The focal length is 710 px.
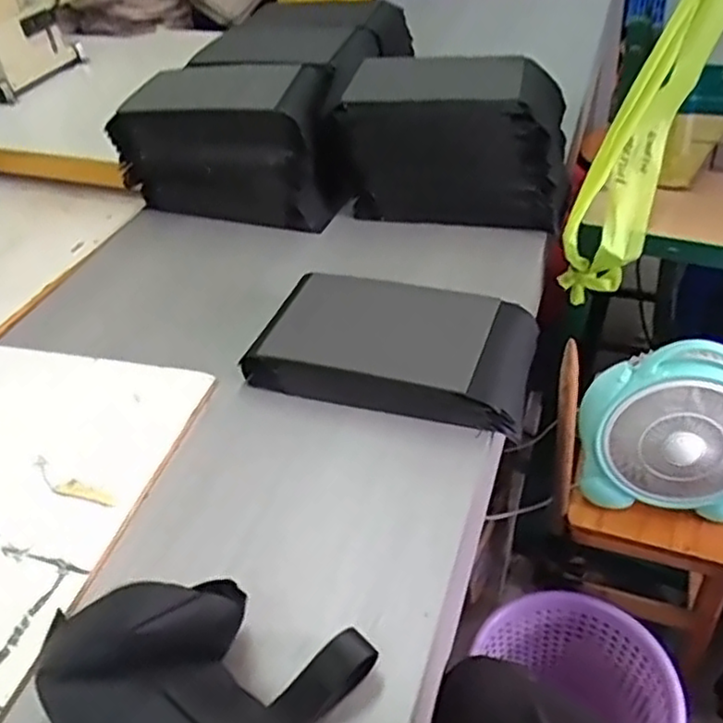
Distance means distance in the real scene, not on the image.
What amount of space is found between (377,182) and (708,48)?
414 mm

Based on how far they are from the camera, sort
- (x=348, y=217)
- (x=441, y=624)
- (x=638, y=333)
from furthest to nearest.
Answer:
(x=638, y=333), (x=348, y=217), (x=441, y=624)

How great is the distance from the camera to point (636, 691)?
39.29 inches

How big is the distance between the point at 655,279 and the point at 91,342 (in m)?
1.299

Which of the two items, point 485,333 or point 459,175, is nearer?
point 485,333

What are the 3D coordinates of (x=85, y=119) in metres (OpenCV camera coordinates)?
(-0.527, -0.462, 1.352)

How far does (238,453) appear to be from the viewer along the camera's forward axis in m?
0.674

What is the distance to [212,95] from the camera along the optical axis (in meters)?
1.041

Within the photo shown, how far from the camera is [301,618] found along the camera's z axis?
542mm

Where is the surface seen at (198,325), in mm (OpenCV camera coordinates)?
(-195, -43, 846)

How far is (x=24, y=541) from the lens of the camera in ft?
2.011

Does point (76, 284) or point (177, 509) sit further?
point (76, 284)

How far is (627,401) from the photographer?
85.8 centimetres

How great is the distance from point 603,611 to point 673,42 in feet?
2.498

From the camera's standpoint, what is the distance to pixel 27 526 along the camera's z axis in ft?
2.047

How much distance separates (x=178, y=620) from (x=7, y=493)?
0.310m

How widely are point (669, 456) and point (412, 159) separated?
0.493 m

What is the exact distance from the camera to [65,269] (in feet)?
3.141

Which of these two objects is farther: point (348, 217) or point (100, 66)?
point (100, 66)

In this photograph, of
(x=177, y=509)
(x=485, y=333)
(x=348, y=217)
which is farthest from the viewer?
(x=348, y=217)

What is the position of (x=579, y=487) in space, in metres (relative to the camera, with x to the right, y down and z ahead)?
(0.296, 0.172, 0.964)

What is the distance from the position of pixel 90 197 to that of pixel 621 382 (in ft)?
2.743

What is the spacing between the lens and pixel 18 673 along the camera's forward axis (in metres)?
0.525
